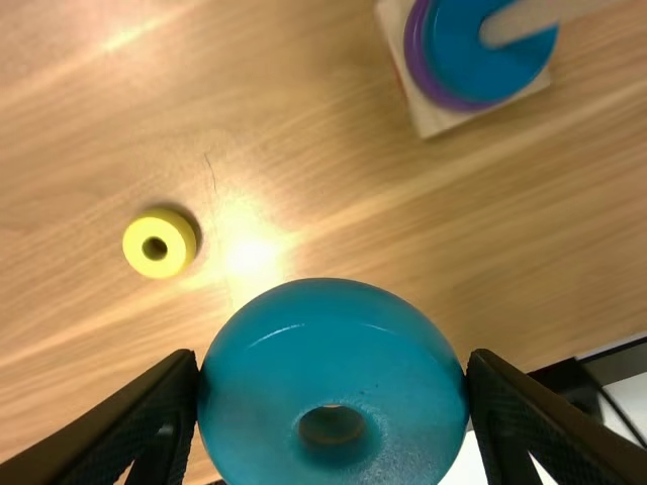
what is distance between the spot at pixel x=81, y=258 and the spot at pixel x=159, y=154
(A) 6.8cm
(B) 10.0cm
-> B
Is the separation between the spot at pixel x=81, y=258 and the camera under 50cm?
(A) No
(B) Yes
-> B
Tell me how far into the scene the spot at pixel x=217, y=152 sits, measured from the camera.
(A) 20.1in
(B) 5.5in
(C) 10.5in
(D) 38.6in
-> C
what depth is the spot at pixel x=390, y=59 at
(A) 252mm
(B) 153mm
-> A
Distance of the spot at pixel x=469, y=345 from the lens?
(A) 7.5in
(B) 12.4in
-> B
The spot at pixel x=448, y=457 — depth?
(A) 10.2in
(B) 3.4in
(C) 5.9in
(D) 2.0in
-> B
